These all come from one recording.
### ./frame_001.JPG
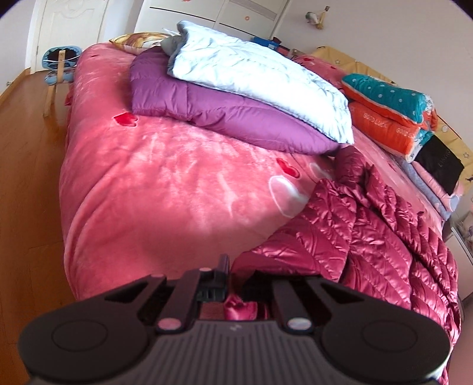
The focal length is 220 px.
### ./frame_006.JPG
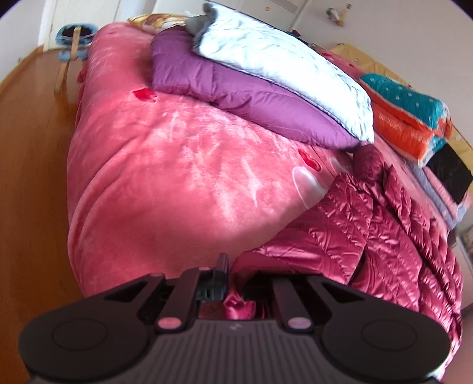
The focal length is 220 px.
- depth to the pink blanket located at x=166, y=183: 18.6 centimetres
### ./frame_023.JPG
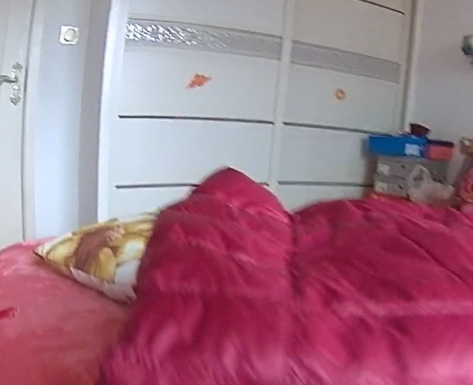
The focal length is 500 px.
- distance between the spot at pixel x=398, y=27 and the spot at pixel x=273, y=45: 78.0 centimetres
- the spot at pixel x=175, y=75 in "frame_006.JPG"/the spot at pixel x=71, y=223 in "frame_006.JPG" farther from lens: the spot at pixel x=175, y=75 in "frame_006.JPG"
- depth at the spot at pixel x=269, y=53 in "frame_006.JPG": 26.3 centimetres
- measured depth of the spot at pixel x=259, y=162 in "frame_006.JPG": 27.0 centimetres
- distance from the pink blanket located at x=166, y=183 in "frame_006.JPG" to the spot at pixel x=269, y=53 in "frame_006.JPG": 24.3 centimetres
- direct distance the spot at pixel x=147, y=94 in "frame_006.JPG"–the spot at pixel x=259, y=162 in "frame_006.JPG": 18.4 centimetres
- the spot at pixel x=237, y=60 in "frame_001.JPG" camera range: 28.9 centimetres
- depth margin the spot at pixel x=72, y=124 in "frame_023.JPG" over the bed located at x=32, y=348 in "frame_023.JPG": 184.9 centimetres
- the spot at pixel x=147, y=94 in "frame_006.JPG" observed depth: 26.2 centimetres
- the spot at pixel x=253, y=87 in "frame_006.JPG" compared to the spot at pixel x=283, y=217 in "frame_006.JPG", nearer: the spot at pixel x=283, y=217 in "frame_006.JPG"
